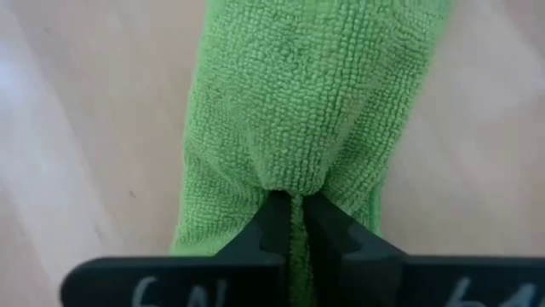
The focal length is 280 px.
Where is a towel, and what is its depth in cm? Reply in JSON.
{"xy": [315, 85], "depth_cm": 9.4}
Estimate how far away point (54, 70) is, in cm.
14.0
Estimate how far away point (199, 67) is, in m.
0.109
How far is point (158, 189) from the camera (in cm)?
12.9
